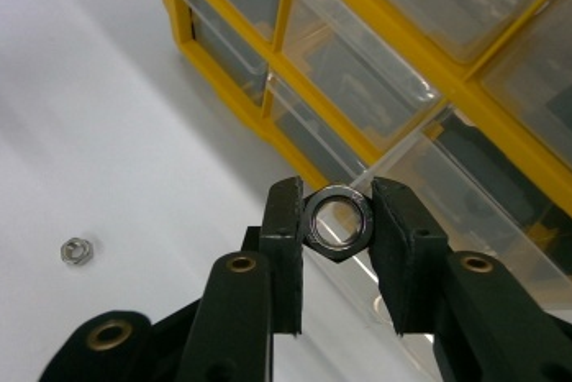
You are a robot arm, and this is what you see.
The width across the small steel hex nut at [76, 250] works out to 0.025 metres.
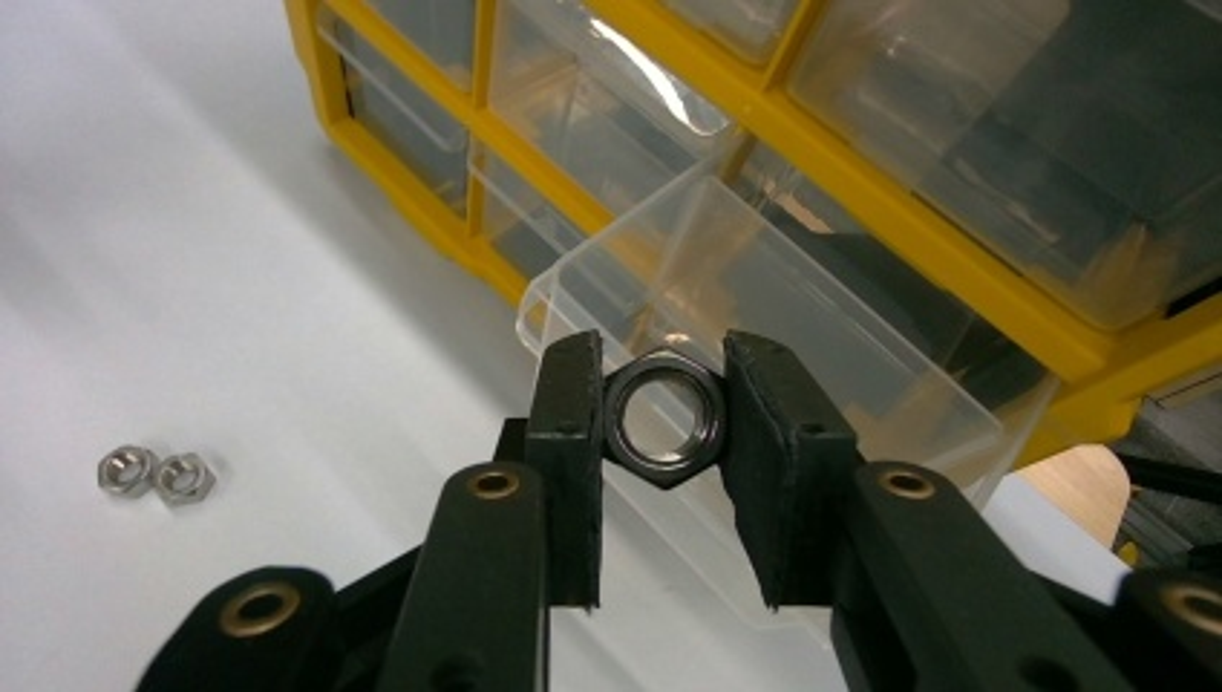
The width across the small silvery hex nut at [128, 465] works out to 0.024 metres.
